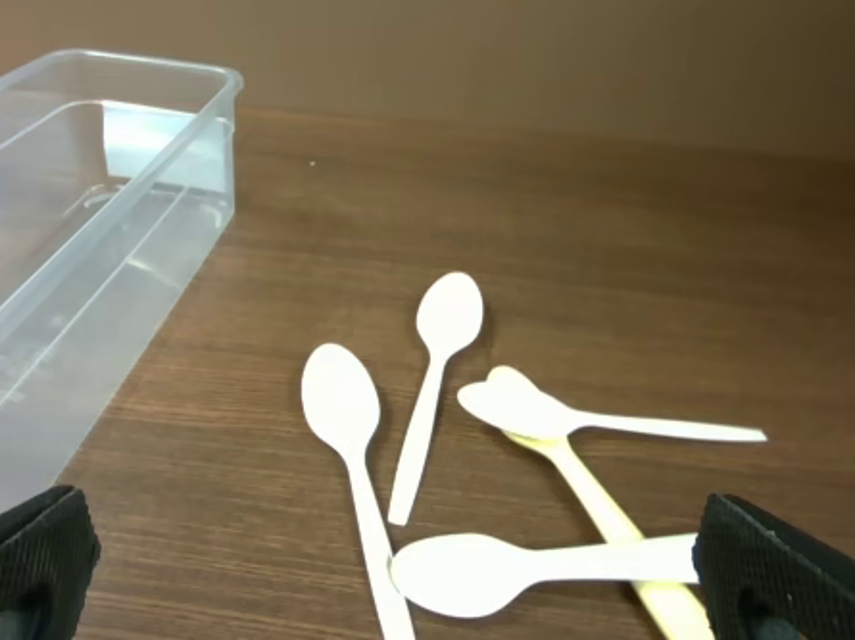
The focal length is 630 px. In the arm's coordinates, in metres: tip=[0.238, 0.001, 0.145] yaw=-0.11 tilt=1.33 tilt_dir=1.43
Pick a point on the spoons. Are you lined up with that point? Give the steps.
Spoons: pixel (390, 592)
Spot straight below the gripper: below the image
Offset right in the image ≈ 0.013 m
Offset up in the image ≈ 0.064 m
Image right, in the arm's axes = (cos(yaw), sin(yaw)) = (cos(-0.11), sin(-0.11)) = (0.994, -0.110)
Image up, in the arm's axes = (-sin(yaw), cos(yaw)) = (0.110, 0.994)
Move = offset right * image right + offset up * image up = 0.013 * (0.994, -0.110) + 0.064 * (0.110, 0.994) = (0.020, 0.062) m
Goal = tip + move = (0.238, 0.001) + (0.020, 0.062) = (0.258, 0.063) m
Distance to move = sqrt(0.020^2 + 0.062^2) = 0.065 m
Lined up (within 0.02 m)? 0.065 >= 0.02, so no
